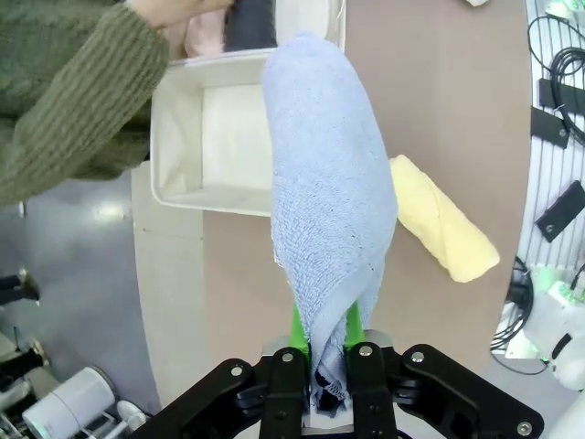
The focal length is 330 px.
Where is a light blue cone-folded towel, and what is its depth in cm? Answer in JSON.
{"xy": [326, 215], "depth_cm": 13.6}
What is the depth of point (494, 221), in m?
0.49
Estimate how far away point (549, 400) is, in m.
0.64
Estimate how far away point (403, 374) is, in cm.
10.0
